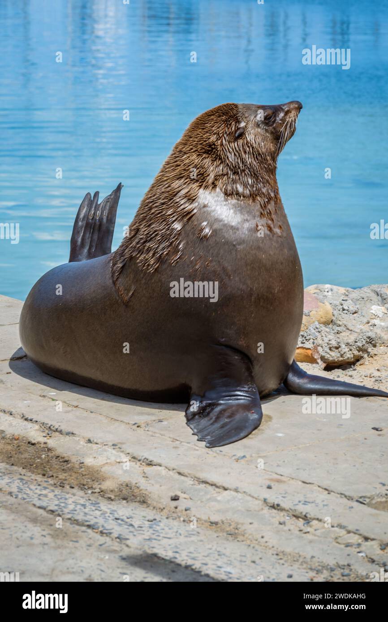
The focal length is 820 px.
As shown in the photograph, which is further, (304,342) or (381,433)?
(304,342)

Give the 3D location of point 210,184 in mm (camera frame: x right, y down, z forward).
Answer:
(91, -706, 4531)

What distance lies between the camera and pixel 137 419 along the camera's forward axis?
14.4 ft

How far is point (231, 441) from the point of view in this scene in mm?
3979

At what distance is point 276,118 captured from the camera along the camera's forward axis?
4.67 m

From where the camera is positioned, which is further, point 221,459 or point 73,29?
point 73,29

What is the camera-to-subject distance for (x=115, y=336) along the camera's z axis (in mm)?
4727

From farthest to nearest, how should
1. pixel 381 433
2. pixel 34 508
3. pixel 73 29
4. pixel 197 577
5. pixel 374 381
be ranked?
pixel 73 29, pixel 374 381, pixel 381 433, pixel 34 508, pixel 197 577

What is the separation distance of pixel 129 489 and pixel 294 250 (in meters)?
1.78

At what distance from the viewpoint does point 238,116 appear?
4625 millimetres

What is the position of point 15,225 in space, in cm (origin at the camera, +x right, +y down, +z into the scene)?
(-352, -169, 1605)

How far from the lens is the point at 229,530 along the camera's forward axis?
122 inches

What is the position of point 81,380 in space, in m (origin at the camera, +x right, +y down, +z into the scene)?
(-0.70, 0.44, 5.09)

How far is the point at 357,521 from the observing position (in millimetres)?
3139

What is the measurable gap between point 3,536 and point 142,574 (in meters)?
0.61

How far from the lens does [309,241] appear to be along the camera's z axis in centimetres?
1570

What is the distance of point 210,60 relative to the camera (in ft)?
116

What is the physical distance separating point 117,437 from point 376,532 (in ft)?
4.90

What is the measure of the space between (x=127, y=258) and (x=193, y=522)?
191 cm

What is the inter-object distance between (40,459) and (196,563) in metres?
1.31

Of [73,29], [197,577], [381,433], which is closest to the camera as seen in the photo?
[197,577]

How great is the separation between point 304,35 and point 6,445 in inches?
1589

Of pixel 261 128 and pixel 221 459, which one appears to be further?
pixel 261 128
